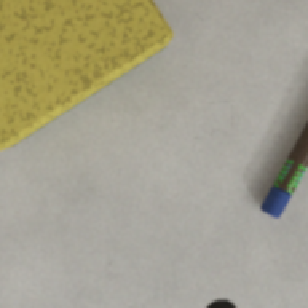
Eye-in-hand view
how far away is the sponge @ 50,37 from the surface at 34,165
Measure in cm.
Around 6.5 cm
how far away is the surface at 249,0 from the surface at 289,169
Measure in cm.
Around 7.7 cm
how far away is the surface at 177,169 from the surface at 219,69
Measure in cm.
Around 5.0 cm
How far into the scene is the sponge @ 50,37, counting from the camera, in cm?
Around 20.2 cm
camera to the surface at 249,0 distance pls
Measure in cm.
Around 23.6 cm
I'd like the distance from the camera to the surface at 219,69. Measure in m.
Around 0.238 m
